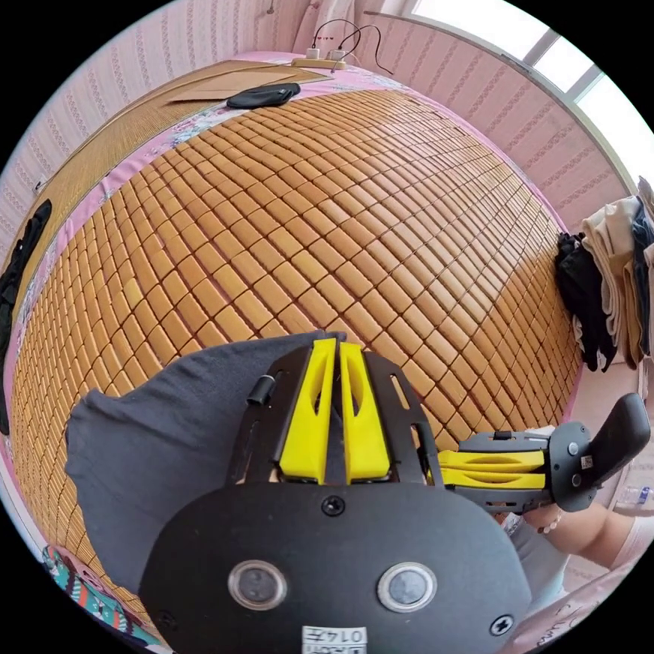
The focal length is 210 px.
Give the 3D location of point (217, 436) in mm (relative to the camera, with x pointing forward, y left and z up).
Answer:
(159, 100, -95)

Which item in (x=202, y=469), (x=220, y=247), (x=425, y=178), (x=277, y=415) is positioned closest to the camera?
(x=277, y=415)

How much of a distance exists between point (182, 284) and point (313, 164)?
223 millimetres

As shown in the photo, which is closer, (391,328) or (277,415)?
(277,415)

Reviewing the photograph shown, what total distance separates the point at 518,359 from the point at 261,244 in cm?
35.0

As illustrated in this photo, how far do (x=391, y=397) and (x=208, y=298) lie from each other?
18.8cm

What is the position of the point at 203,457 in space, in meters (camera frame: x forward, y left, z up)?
(0.153, 0.116, -0.116)

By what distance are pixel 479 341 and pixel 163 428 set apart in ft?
1.15

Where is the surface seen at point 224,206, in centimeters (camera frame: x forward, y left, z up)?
(21.3, 12.2, 14.3)

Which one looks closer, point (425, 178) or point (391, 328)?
point (391, 328)

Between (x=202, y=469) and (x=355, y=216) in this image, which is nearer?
(x=202, y=469)

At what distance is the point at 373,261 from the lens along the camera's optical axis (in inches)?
8.46

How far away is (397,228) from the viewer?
9.00 inches

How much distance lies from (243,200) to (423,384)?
11.26 inches

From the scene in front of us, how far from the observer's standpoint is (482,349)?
8.11 inches

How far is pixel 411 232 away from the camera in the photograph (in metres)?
0.23

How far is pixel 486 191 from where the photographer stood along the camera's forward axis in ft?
0.92

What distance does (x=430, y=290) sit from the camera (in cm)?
21.5

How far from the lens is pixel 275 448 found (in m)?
0.06

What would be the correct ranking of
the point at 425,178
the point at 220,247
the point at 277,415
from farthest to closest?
the point at 425,178
the point at 220,247
the point at 277,415

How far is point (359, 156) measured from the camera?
254 mm

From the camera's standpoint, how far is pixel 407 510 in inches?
1.55

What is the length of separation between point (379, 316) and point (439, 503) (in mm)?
174
